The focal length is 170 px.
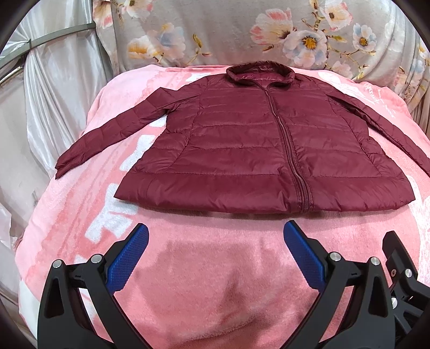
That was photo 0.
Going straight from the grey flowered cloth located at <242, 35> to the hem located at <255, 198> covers sixty-five centimetres.
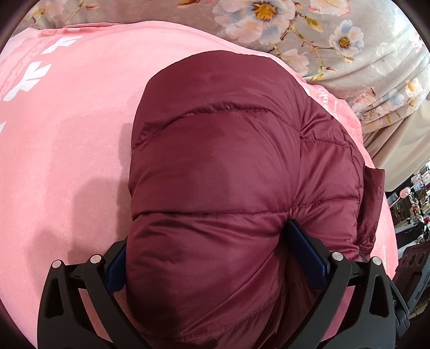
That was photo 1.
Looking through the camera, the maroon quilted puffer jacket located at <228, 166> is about eight centimetres away.
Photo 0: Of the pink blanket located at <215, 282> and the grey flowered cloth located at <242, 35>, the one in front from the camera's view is the pink blanket.
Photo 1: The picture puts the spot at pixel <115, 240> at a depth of ten centimetres.
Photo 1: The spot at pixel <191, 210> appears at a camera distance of seven centimetres.
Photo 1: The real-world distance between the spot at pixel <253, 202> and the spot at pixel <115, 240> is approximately ten centimetres.
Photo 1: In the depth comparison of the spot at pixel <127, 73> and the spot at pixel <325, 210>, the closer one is the spot at pixel <325, 210>.
